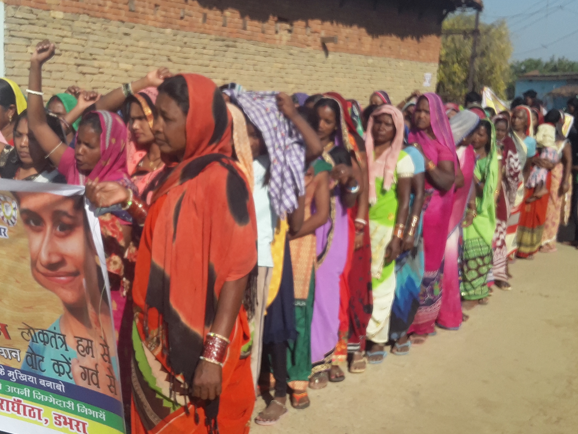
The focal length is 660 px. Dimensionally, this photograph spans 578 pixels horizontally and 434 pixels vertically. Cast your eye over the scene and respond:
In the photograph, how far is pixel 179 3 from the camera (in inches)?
402

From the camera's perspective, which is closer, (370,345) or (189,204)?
(189,204)

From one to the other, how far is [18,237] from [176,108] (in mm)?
973

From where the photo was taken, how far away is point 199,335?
7.54 ft

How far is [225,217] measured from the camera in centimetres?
227

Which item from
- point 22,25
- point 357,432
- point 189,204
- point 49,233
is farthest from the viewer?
point 22,25

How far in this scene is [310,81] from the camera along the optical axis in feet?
45.8

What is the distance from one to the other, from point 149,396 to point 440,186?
3.20 metres

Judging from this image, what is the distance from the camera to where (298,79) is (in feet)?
44.5

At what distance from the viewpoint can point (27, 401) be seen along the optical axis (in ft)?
9.50

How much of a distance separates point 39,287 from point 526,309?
5066 millimetres

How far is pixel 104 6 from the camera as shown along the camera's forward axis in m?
8.98

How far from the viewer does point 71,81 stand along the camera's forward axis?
866 cm

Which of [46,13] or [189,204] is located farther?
[46,13]

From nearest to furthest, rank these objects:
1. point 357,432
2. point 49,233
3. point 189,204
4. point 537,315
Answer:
point 189,204, point 49,233, point 357,432, point 537,315

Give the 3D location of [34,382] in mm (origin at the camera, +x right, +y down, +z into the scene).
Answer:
(-1125, 735, 2849)

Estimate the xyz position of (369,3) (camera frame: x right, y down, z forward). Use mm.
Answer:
(1796, -4794, 15125)

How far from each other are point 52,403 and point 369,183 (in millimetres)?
2587

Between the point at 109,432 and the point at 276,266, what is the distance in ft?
4.34

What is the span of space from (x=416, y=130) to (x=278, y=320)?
80.7 inches

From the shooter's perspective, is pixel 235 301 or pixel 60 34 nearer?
pixel 235 301

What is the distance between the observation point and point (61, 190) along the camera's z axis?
8.47ft

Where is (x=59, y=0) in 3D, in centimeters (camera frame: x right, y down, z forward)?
(-296, -280, 834)
